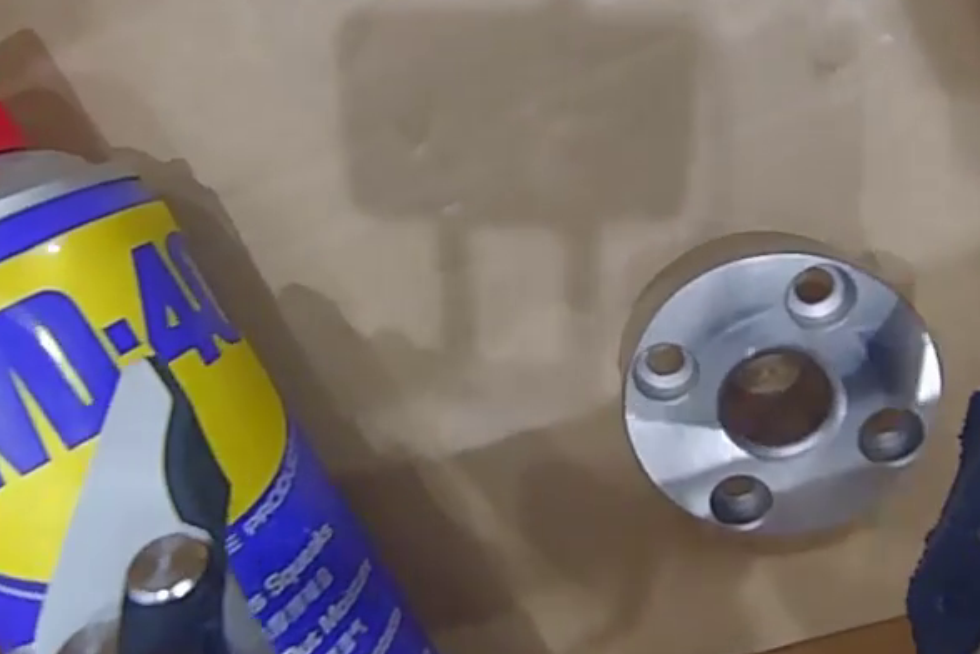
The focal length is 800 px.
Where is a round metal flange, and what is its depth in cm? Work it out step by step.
Location: (784, 401)
Edges: (671, 500), (887, 284)
Apparent size = sqrt((887 - 671)**2 + (500 - 284)**2) = 305 px
True size ~ 5.6 cm
Depth = focal length * true size / apparent size = 800 * 5.6 / 305 = 14.7 cm
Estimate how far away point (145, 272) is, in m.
0.133
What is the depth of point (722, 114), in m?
0.149
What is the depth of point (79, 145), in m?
0.163
